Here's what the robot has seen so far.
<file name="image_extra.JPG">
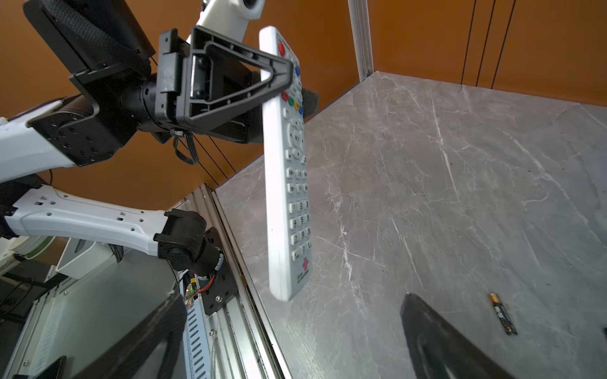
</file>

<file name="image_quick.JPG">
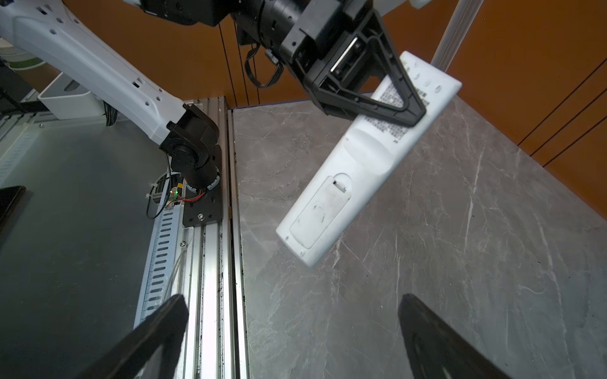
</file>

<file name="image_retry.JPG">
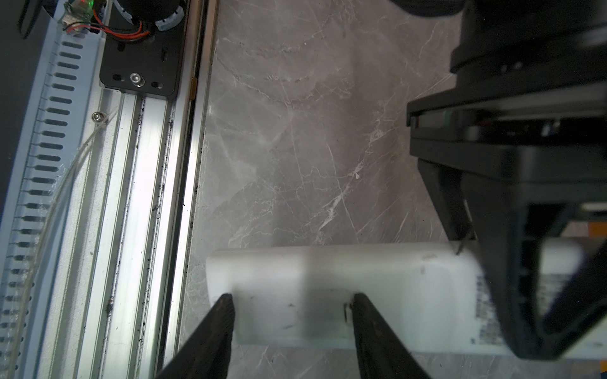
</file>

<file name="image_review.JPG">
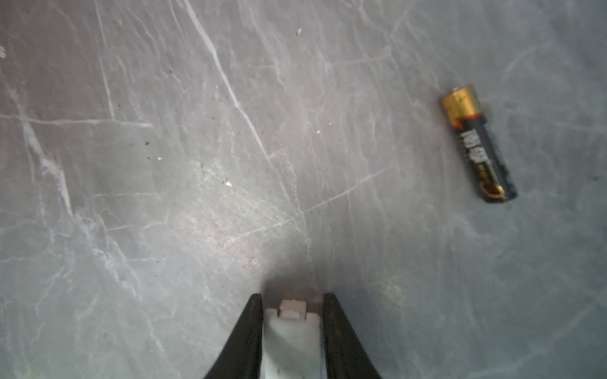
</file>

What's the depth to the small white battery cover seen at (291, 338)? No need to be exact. Along the camera's viewing axis, the small white battery cover seen at (291, 338) is 9 centimeters out.
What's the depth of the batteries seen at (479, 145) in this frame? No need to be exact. The batteries seen at (479, 145) sit 8 centimeters from the camera.
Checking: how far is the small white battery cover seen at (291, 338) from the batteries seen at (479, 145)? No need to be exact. As the crow flies, the small white battery cover seen at (291, 338) to the batteries seen at (479, 145) is 10 centimeters.
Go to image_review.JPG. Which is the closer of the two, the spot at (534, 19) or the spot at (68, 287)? Of the spot at (534, 19) and the spot at (68, 287), the lower depth value goes to the spot at (534, 19).
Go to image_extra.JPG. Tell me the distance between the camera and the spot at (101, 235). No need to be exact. The camera sees the spot at (101, 235) at a depth of 34 centimeters.
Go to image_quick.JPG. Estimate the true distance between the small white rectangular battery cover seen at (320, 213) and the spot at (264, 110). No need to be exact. Going straight from the small white rectangular battery cover seen at (320, 213) to the spot at (264, 110) covers 50 centimeters.
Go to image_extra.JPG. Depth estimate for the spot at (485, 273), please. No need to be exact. From the lens, the spot at (485, 273) is about 30 centimeters away.
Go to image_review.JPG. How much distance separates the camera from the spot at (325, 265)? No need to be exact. From where the picture was taken, the spot at (325, 265) is about 10 centimeters away.
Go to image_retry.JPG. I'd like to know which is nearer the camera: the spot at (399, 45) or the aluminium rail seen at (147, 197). Comparing the spot at (399, 45) and the aluminium rail seen at (147, 197), the smaller distance from the camera belongs to the aluminium rail seen at (147, 197).
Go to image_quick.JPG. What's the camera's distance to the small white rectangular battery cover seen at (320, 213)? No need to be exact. The scene depth at the small white rectangular battery cover seen at (320, 213) is 18 centimeters.
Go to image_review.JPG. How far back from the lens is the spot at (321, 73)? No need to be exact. Seen from the camera, the spot at (321, 73) lies at a depth of 9 centimeters.
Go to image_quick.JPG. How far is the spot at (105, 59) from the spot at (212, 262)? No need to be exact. The segment joining the spot at (105, 59) and the spot at (212, 262) has a length of 31 centimeters.
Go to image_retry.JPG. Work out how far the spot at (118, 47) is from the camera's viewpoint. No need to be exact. The image puts the spot at (118, 47) at a depth of 22 centimeters.
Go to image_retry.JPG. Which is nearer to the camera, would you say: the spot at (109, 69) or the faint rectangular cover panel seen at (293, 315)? Of the spot at (109, 69) and the faint rectangular cover panel seen at (293, 315), the one in front from the camera's view is the faint rectangular cover panel seen at (293, 315).
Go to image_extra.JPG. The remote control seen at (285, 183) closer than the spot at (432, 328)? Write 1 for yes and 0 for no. 0
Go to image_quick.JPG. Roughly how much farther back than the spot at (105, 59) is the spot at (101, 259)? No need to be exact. Measured from the camera, the spot at (101, 259) sits behind the spot at (105, 59) by 8 centimeters.
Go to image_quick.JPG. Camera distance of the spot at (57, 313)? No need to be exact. The depth of the spot at (57, 313) is 31 centimeters.
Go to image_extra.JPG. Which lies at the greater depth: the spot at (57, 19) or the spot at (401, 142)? Looking at the spot at (57, 19) and the spot at (401, 142), the one further back is the spot at (401, 142).
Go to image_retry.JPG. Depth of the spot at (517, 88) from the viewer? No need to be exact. The z-distance from the camera to the spot at (517, 88) is 6 centimeters.
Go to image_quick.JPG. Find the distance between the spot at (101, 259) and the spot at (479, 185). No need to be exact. The straight-line distance between the spot at (101, 259) and the spot at (479, 185) is 74 centimeters.
